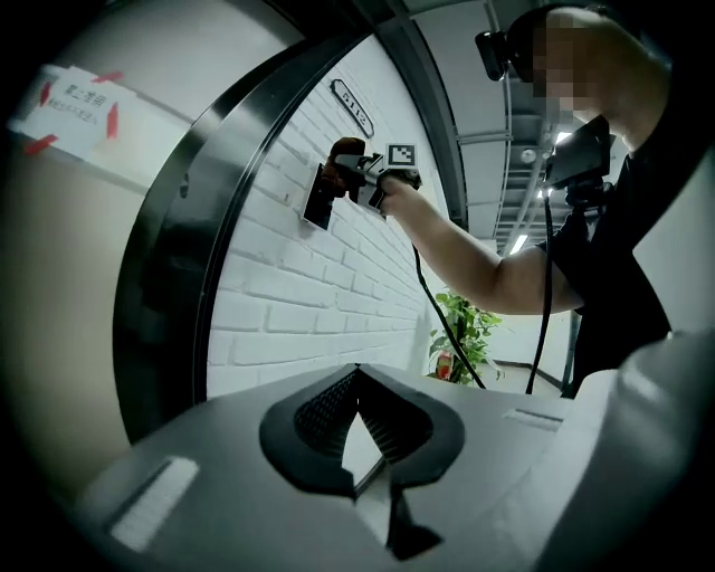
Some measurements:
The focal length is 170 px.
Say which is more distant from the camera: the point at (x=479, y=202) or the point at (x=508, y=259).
the point at (x=479, y=202)

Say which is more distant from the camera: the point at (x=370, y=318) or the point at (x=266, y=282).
the point at (x=370, y=318)

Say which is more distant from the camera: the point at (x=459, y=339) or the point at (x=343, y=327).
the point at (x=459, y=339)

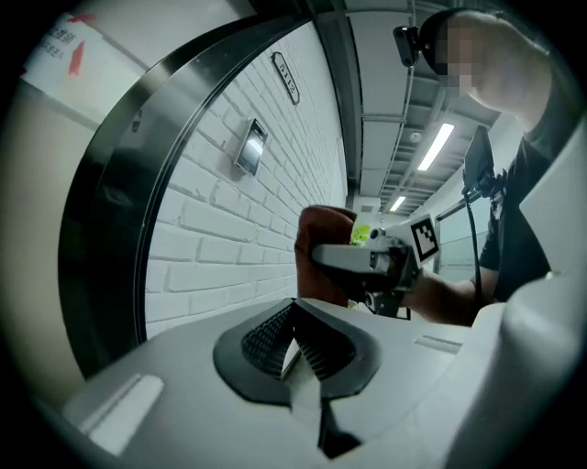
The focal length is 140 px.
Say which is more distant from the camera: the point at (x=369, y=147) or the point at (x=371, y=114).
the point at (x=369, y=147)

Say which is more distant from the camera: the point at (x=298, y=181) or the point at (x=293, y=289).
the point at (x=293, y=289)

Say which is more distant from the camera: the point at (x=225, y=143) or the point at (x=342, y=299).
the point at (x=225, y=143)

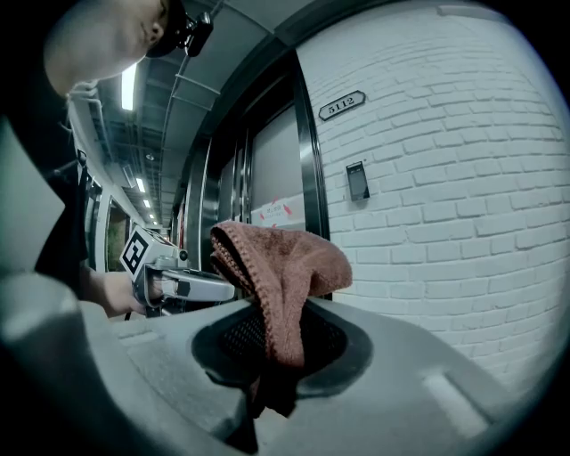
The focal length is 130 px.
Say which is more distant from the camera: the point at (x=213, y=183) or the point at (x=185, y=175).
the point at (x=185, y=175)

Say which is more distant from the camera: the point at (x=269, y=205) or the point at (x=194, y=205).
the point at (x=194, y=205)

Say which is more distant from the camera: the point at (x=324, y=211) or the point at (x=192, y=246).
the point at (x=192, y=246)

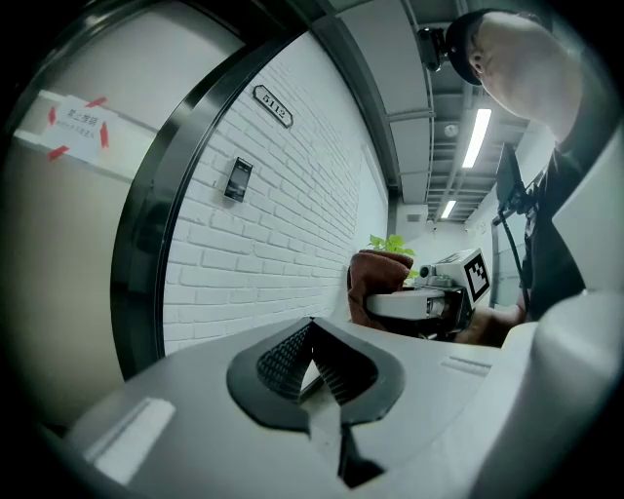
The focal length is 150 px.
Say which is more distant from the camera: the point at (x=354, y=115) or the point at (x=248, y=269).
the point at (x=354, y=115)

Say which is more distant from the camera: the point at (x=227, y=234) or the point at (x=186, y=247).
the point at (x=227, y=234)

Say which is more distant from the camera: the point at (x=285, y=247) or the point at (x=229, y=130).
the point at (x=285, y=247)

